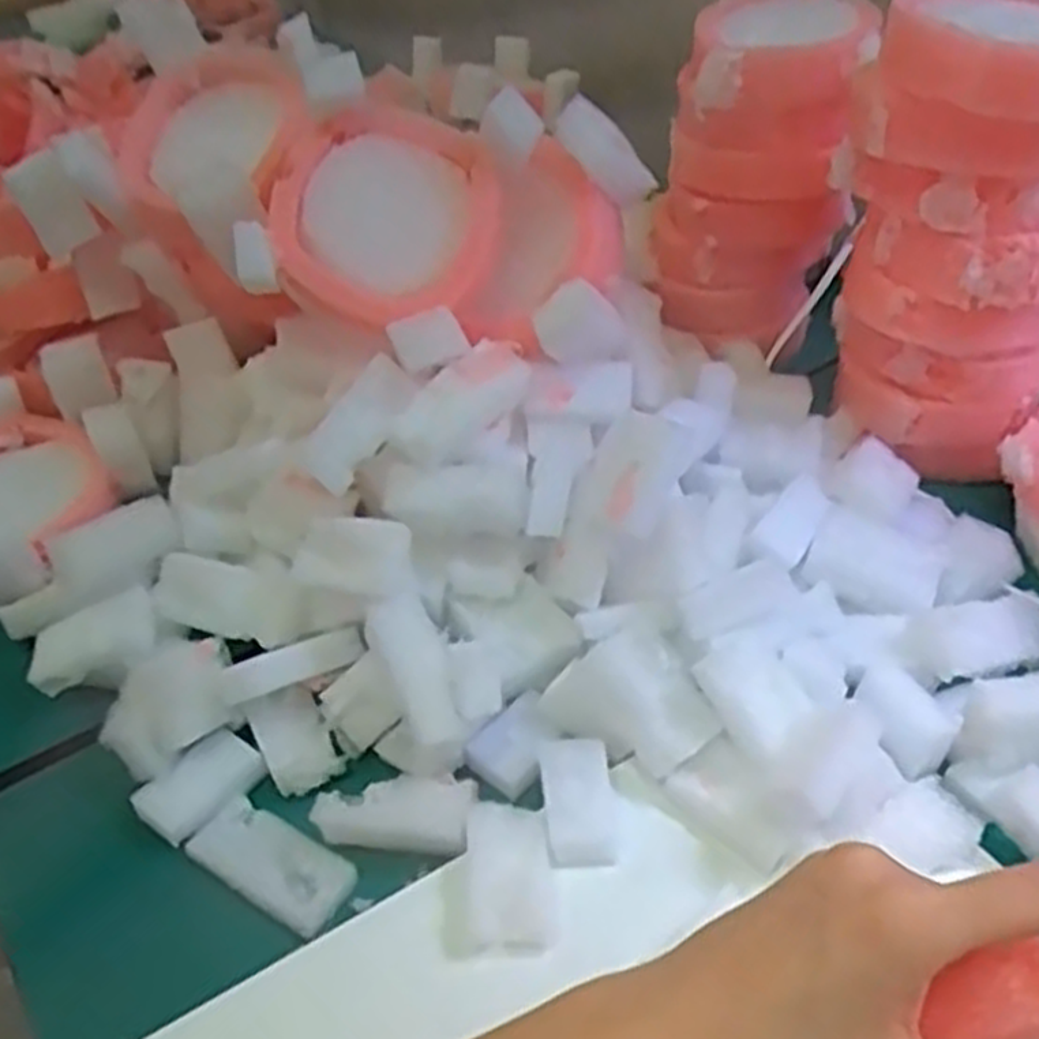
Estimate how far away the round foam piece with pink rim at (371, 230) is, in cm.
46.8
